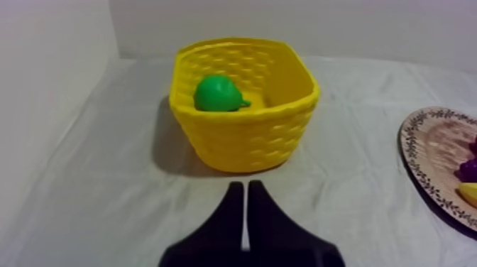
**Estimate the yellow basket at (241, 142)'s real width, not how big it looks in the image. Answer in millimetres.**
~176 mm

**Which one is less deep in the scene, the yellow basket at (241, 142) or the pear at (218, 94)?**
The yellow basket

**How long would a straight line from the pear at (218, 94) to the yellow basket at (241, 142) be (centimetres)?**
~11.7 cm

